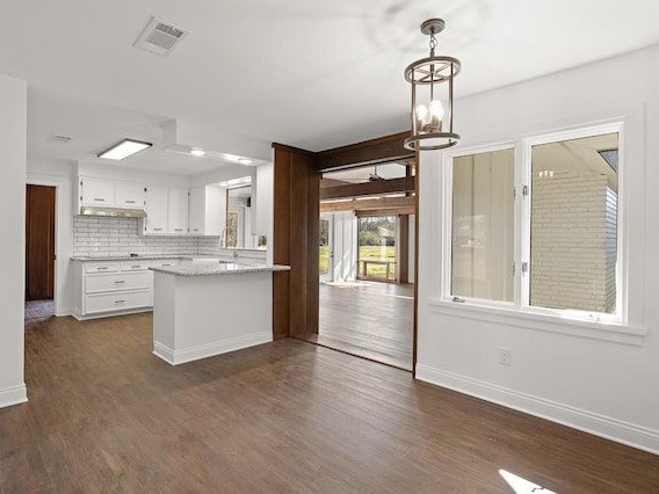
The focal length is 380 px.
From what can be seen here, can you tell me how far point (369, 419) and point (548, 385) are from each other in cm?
132

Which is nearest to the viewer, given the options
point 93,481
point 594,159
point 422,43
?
point 93,481

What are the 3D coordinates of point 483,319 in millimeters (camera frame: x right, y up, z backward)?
(1250, -591, -3128)

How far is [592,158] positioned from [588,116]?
32 centimetres

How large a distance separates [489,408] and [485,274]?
106 centimetres

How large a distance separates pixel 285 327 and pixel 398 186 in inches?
156

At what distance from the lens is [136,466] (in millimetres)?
2112

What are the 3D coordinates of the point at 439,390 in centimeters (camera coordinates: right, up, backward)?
(94, -123, -328)

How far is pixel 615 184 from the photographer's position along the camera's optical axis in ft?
8.67

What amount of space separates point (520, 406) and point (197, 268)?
3372mm

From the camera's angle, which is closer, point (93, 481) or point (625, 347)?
point (93, 481)

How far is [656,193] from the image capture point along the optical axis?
2404 millimetres

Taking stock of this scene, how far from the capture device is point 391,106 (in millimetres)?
3429

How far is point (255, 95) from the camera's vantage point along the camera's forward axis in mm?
3215

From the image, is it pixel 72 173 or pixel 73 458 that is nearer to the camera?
pixel 73 458

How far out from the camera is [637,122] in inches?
97.0

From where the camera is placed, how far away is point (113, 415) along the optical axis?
271 centimetres

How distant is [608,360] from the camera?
256 centimetres

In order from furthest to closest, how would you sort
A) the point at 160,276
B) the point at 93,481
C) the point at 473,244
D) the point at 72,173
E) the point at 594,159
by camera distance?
1. the point at 72,173
2. the point at 160,276
3. the point at 473,244
4. the point at 594,159
5. the point at 93,481

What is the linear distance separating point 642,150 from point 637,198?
306 mm

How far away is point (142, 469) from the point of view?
2093 millimetres

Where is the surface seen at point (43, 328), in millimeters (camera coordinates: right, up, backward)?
(-3989, -1140, -5219)

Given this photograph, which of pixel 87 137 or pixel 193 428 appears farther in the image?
pixel 87 137
